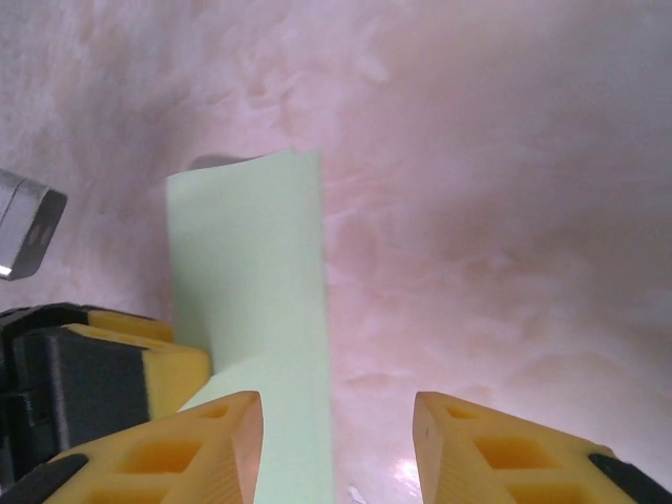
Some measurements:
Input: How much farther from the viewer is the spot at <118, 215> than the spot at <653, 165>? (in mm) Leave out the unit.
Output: 200
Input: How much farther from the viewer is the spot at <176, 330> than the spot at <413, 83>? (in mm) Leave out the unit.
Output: 101
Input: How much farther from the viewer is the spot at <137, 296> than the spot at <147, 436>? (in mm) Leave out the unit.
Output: 213
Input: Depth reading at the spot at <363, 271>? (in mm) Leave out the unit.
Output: 160
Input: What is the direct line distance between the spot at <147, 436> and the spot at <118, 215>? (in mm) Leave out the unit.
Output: 272
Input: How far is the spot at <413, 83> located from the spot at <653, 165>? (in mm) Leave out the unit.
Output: 78
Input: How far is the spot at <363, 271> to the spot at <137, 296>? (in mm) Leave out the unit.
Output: 193
